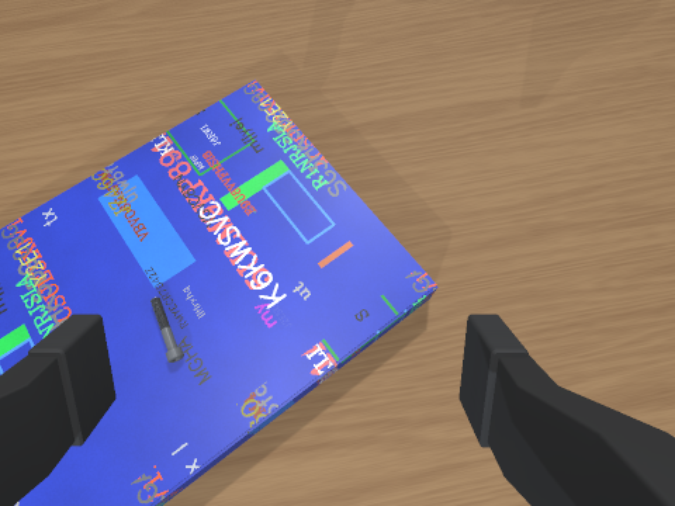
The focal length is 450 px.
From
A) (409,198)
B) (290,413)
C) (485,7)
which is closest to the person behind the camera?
(290,413)

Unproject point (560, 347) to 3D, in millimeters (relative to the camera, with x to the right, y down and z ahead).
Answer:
(95, 41, 196)

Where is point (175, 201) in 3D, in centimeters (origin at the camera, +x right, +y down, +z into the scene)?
(-7.3, -2.3, 19.9)

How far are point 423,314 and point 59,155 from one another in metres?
0.20

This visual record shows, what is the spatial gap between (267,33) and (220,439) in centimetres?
22.0

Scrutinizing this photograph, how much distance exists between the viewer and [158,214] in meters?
0.20

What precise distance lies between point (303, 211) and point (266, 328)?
0.05 metres

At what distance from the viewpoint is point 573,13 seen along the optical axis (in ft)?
0.87

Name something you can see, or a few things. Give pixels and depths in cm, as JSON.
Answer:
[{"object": "bolt", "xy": [166, 332], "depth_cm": 17.3}, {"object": "book", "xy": [221, 276], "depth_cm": 18.6}]

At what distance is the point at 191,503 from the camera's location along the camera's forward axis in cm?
17.3

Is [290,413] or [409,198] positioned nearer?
[290,413]

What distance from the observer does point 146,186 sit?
202 millimetres

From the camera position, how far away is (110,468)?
0.524ft

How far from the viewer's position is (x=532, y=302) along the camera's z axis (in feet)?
0.67

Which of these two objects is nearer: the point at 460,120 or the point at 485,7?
the point at 460,120

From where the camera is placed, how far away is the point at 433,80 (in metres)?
0.25

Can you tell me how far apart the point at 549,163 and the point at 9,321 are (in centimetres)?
25.6

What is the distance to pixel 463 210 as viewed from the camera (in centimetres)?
22.0
